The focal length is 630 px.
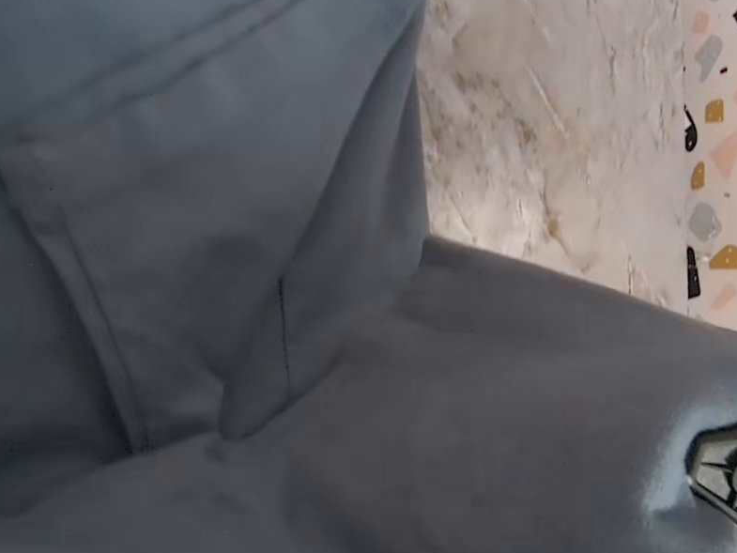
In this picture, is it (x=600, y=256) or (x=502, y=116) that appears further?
(x=600, y=256)

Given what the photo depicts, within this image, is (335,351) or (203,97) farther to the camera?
(335,351)

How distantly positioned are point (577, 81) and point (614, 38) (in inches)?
3.05

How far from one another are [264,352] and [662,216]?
0.47 metres

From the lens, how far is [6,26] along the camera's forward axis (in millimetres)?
194

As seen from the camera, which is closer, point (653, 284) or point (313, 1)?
point (313, 1)

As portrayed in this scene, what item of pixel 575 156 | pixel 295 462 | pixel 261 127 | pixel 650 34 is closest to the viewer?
pixel 295 462

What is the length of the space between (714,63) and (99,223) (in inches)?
26.19

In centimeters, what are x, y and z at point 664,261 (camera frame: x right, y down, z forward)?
(28.4, -1.3, 57.8)

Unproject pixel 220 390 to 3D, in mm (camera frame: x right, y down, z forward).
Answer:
(-51, 39, 233)

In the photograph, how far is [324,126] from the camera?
26.8cm

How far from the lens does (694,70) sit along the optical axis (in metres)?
0.67

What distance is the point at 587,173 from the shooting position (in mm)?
471

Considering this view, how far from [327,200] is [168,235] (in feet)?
0.24

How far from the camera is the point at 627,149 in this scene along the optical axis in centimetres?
52.3

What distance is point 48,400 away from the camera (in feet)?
0.64

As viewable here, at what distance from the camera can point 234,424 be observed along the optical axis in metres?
0.24

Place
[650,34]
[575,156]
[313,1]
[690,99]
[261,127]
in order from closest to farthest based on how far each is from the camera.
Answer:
[261,127] → [313,1] → [575,156] → [650,34] → [690,99]

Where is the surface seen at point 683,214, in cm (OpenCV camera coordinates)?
(32.3, -5.8, 62.0)

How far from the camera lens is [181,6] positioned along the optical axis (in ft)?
0.75

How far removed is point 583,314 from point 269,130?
0.426 ft

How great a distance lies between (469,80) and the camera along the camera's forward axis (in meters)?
0.37

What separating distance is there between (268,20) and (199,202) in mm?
71
